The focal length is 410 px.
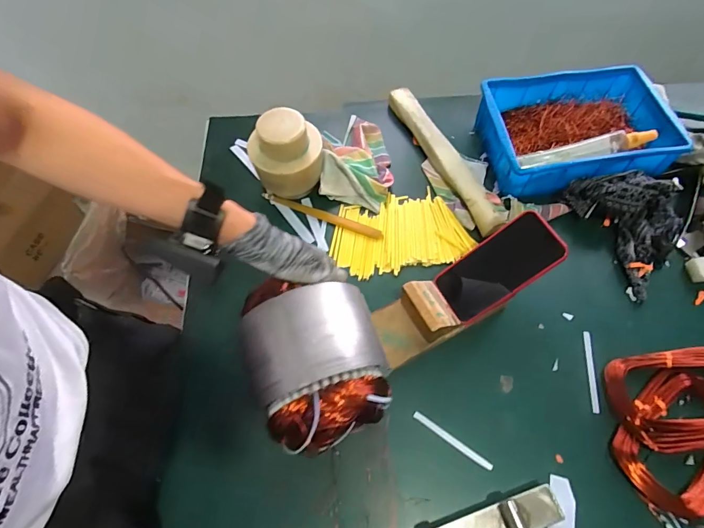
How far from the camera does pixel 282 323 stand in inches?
16.52

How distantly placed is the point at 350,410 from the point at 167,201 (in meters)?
0.265

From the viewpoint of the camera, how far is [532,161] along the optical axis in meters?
0.635

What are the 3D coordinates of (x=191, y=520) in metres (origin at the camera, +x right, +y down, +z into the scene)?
(-0.190, 0.304, 0.484)

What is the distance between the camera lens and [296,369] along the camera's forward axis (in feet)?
1.318

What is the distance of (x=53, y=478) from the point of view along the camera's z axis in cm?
26.9

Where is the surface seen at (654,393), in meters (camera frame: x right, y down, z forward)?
(0.387, 0.166, 0.516)

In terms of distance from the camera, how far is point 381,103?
0.777m

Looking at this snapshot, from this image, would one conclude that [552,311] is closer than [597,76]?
Yes

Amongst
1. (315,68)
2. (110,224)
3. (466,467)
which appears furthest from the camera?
(315,68)

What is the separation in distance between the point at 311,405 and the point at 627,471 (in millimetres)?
394

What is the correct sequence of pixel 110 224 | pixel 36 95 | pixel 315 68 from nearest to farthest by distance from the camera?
pixel 36 95 < pixel 110 224 < pixel 315 68

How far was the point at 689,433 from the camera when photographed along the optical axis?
47.7cm

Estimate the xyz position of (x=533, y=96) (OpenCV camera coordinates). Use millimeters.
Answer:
(320, -295, 723)

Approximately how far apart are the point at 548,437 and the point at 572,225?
33.5 cm

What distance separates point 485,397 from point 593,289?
0.784 ft

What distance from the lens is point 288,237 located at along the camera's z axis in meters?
0.435

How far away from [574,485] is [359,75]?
1422mm

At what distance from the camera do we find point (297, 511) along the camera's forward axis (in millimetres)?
501

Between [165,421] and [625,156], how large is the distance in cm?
72.6

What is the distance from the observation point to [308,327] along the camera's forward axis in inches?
16.26

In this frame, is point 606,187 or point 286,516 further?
point 606,187
